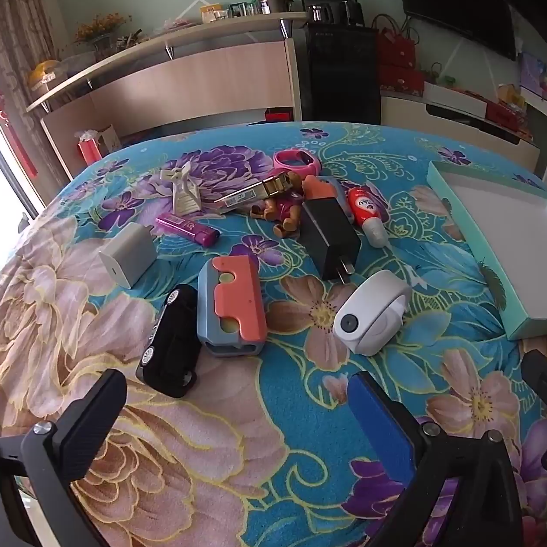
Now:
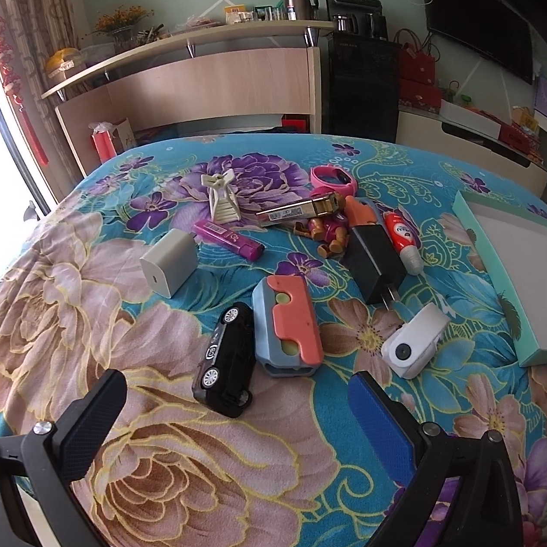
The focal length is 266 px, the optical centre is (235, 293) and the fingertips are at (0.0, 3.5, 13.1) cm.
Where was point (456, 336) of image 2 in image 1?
[428, 309]
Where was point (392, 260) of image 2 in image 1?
[345, 231]
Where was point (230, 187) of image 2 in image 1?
[193, 180]
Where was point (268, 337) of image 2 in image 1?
[207, 316]
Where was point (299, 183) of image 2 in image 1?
[263, 169]
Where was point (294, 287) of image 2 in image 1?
[239, 266]
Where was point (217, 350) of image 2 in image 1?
[156, 330]
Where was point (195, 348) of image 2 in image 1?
[148, 333]
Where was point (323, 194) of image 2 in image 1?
[274, 174]
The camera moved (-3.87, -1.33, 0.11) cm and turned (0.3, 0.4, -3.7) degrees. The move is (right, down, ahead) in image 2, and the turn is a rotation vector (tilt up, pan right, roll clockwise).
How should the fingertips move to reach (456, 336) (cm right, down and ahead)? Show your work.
Match in image 1: (428, 309)
Lens distortion: too large to triangulate
Estimated depth ≈ 15.5 cm
Right of the camera ≈ 17.6 cm
Down from the camera ≈ 3.4 cm
From the fingertips = (right, down, depth) − fingertips = (17.6, 3.4, 15.5) − (0.0, 3.5, 13.1) = (17.6, -0.1, 2.4) cm
Would closing now pinch that exact spot? no
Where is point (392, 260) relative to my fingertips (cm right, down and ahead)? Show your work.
Match in image 1: (345, 231)
Lens distortion: too large to triangulate
Estimated depth ≈ 16.9 cm
Right of the camera ≈ 11.4 cm
Down from the camera ≈ -2.4 cm
From the fingertips = (right, down, depth) − fingertips = (11.4, -2.4, 16.9) − (0.0, 3.5, 13.1) = (11.4, -5.9, 3.8) cm
Would closing now pinch that exact spot? no
